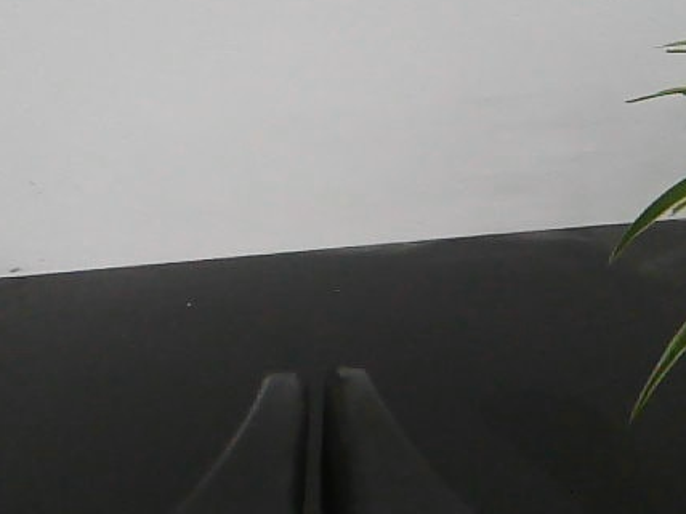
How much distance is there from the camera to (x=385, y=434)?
0.099m

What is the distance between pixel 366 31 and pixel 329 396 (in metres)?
0.788

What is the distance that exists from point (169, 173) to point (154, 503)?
45.5cm

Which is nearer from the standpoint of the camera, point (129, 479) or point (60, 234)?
point (129, 479)

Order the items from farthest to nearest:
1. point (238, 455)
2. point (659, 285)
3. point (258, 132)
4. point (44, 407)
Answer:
point (258, 132), point (659, 285), point (44, 407), point (238, 455)

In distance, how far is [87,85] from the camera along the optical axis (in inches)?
33.61

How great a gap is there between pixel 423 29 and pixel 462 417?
1.468 feet

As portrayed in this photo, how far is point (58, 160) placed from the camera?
34.83 inches

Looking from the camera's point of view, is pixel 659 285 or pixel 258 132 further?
pixel 258 132

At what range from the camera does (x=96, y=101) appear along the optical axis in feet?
2.829

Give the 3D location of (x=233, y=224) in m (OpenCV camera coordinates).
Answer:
(-0.130, -0.038, 0.932)

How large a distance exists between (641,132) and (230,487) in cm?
94.4

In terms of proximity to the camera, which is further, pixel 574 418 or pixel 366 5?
pixel 366 5

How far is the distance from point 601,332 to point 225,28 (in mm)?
490

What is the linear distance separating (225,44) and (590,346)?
484mm

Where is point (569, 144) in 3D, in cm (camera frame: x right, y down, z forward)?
(26.5, -13.2, 93.7)

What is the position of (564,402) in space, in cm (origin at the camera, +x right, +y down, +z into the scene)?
(17.1, 11.2, 62.6)

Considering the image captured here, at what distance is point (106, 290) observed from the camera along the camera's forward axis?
2.852 feet

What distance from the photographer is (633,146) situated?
94.8cm

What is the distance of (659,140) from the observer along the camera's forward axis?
3.111ft

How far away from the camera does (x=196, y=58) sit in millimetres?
852

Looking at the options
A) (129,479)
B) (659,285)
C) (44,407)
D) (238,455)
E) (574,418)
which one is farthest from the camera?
(659,285)

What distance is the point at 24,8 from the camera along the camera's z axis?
81.5 cm
